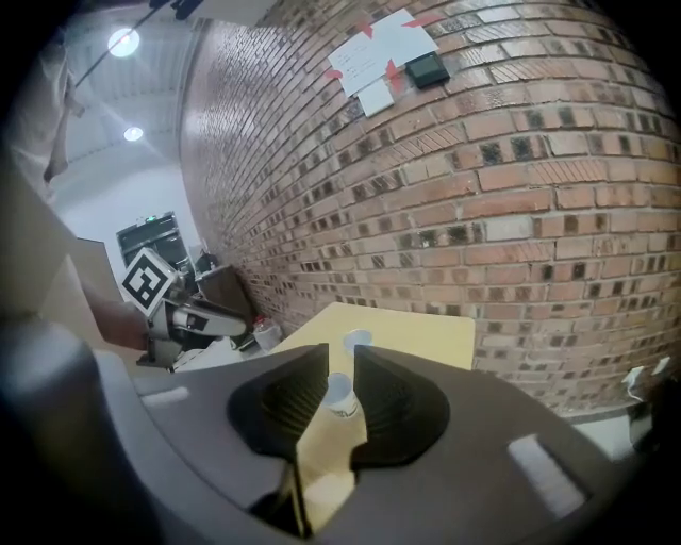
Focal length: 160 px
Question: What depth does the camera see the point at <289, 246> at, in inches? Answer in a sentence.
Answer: It's 33.4 inches away.

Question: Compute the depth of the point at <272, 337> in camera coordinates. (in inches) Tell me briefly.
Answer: Estimated at 56.8 inches.

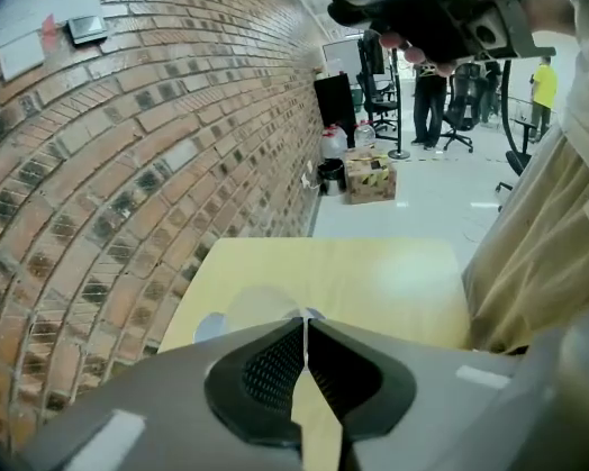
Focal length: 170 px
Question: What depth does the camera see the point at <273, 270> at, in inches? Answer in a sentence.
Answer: It's 14.3 inches away.

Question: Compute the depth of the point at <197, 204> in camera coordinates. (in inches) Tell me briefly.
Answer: Estimated at 18.0 inches.

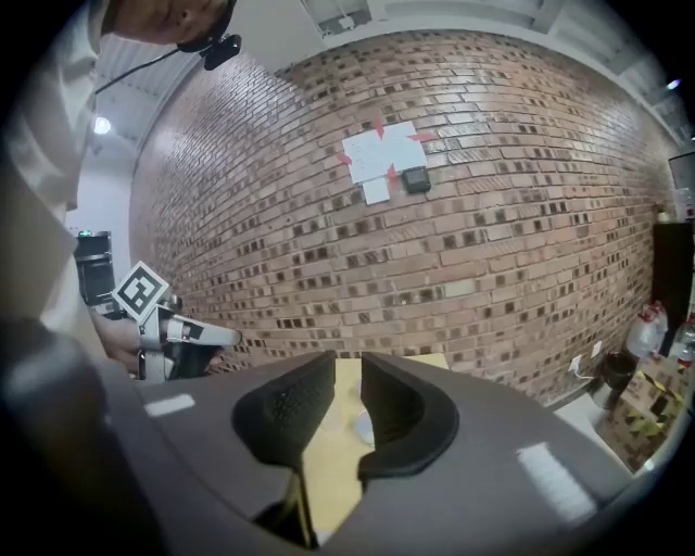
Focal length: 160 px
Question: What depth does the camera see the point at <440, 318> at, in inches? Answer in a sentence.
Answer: It's 22.7 inches away.

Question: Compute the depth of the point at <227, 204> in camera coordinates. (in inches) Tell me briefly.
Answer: Estimated at 31.9 inches.

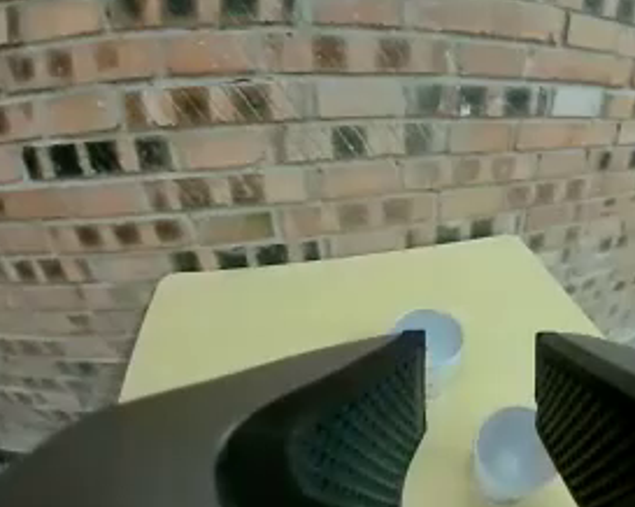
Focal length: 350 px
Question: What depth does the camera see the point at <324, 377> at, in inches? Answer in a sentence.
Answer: It's 3.4 inches away.

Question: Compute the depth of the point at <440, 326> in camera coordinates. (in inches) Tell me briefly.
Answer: Estimated at 14.2 inches.

